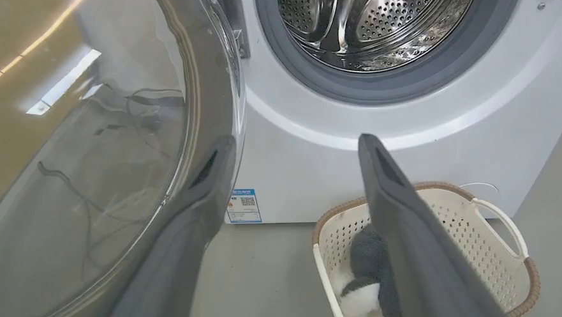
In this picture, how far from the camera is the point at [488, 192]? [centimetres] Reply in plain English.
Looking through the camera, the point at [488, 192] is about 56.8 cm away.

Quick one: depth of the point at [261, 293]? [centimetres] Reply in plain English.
From the viewpoint of this photo, the point at [261, 293] is 61.6 cm away.

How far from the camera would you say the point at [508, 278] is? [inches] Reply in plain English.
Relative to the camera, the point at [508, 278] sits at a depth of 18.0 in.

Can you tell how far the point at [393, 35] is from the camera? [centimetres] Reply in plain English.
In this image, the depth of the point at [393, 35] is roughly 72.7 cm.

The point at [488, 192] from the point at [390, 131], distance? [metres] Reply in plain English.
As the crow flies, the point at [488, 192] to the point at [390, 131] is 0.245 m.

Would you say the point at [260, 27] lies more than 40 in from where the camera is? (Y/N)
N

